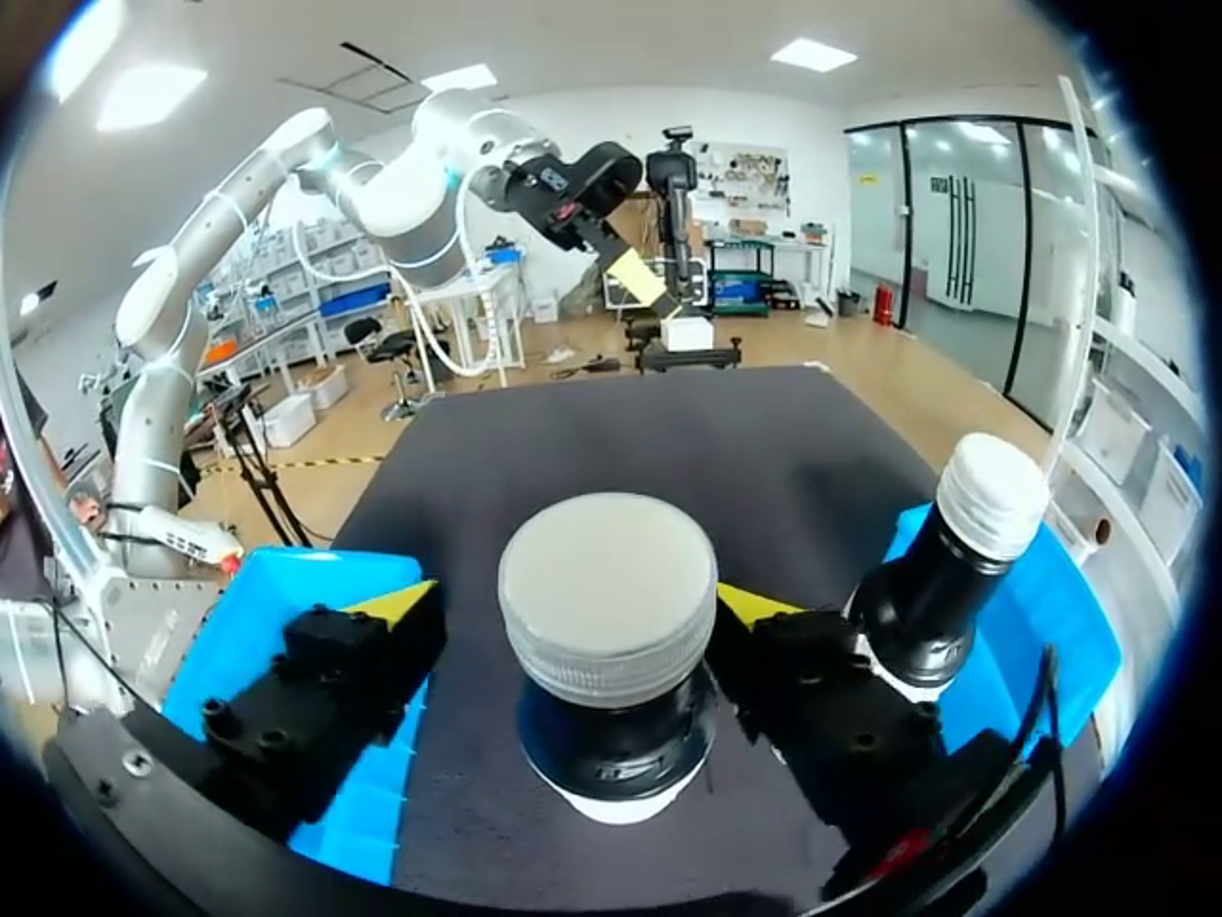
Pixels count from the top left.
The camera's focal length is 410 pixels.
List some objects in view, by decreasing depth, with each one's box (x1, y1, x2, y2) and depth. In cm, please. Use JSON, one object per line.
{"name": "white storage box", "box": [529, 298, 559, 323], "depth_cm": 380.1}
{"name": "blue plastic bin", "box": [319, 283, 391, 317], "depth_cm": 349.8}
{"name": "white storage box", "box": [281, 267, 307, 298], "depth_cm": 337.9}
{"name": "white storage box", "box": [330, 250, 357, 277], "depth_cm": 333.3}
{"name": "white storage box", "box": [353, 241, 382, 269], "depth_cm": 331.4}
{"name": "red fire extinguisher", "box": [873, 285, 894, 327], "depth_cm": 314.2}
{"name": "white storage box", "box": [302, 365, 349, 413], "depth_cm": 255.1}
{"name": "white storage box", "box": [661, 317, 714, 352], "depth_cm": 233.8}
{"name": "black office chair", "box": [344, 317, 422, 422], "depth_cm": 221.6}
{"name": "white storage box", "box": [263, 392, 315, 449], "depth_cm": 216.3}

